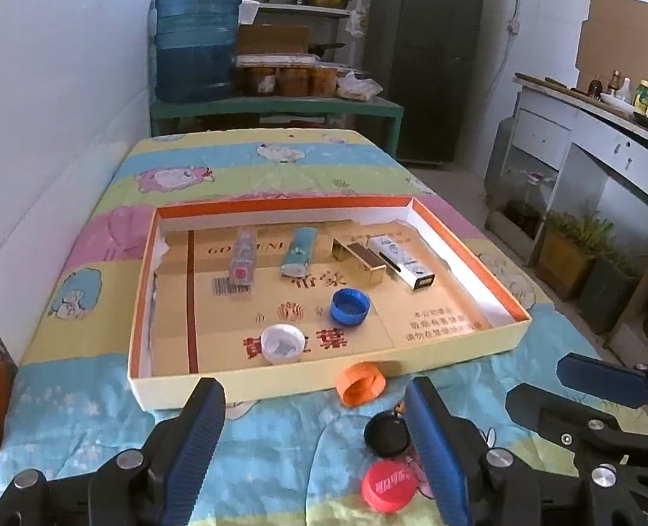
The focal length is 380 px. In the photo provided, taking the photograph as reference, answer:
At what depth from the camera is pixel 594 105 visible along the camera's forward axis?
950 millimetres

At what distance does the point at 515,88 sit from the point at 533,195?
89.2cm

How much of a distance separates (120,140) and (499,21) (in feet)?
7.645

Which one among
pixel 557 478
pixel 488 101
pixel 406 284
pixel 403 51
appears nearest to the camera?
pixel 557 478

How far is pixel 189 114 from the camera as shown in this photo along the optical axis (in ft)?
3.279

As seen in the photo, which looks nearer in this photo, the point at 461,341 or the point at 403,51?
the point at 461,341

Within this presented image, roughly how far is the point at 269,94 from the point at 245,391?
109.1cm

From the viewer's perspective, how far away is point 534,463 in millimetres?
195

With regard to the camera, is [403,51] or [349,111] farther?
[403,51]

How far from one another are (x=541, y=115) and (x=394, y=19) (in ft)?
3.457

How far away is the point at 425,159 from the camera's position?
2.330 meters

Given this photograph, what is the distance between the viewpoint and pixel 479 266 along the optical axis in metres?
0.335

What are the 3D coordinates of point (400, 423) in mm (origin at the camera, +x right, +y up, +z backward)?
(45, -93, -202)

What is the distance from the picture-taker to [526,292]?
1.176 feet

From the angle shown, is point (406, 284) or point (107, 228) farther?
point (107, 228)

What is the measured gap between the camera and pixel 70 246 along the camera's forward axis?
353 millimetres

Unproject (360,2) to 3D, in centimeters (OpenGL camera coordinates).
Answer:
(22.4, 153.9, -181.7)

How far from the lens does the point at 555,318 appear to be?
32.8cm

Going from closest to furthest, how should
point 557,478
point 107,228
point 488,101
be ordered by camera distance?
1. point 557,478
2. point 107,228
3. point 488,101

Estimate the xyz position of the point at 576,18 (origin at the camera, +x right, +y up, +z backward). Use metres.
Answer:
(1.327, 1.314, -1.318)

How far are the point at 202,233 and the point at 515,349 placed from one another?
1.068 feet

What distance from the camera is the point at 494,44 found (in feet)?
6.318

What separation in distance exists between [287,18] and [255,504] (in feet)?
7.994
